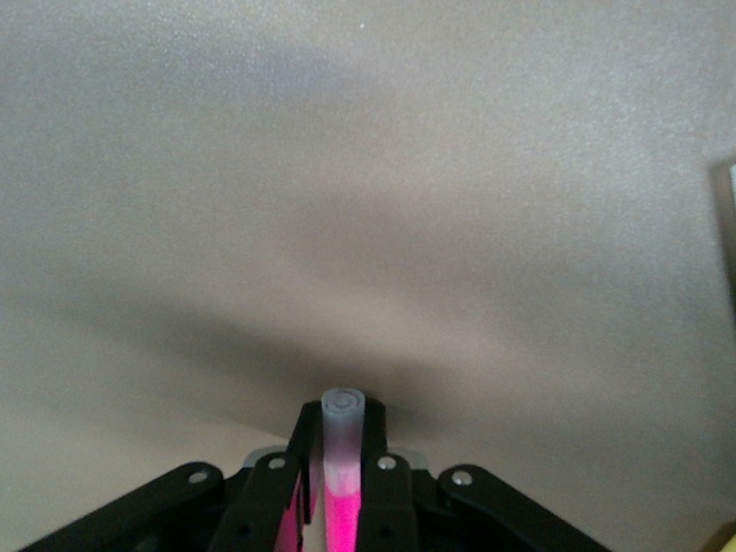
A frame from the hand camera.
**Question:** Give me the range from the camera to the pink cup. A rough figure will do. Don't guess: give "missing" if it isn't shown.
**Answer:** missing

